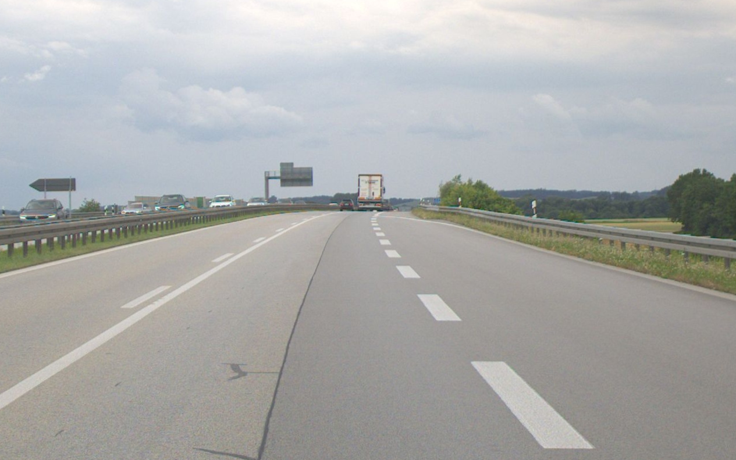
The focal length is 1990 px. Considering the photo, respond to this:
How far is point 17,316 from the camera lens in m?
23.0

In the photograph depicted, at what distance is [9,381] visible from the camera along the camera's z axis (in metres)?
15.1

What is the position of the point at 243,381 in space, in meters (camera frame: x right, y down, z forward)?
(-0.98, 1.18, 15.65)

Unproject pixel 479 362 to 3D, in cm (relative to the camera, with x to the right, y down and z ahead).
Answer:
(98, 115, 1758)

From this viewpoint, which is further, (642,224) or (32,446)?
(642,224)

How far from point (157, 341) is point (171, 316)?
4.23 m

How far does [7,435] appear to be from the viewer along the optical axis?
12.1 meters

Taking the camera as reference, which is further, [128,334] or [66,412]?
[128,334]

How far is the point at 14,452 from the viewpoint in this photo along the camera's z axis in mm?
11229

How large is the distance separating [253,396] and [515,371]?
2.96 meters

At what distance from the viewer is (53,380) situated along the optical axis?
15246 mm

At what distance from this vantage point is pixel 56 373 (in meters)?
16.0

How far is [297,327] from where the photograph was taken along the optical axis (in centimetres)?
2128

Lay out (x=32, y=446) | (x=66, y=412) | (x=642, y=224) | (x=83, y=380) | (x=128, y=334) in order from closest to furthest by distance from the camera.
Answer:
(x=32, y=446) → (x=66, y=412) → (x=83, y=380) → (x=128, y=334) → (x=642, y=224)

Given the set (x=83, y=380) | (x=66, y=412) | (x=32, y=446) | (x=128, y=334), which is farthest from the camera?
(x=128, y=334)

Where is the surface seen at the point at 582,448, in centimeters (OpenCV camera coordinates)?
(126, 127, 1172)

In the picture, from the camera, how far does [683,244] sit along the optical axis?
134ft

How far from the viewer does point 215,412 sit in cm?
1345

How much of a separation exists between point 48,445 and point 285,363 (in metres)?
5.69

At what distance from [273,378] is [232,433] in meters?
3.53

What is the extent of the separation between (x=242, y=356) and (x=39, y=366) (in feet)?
6.58

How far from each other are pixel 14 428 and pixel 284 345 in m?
7.06
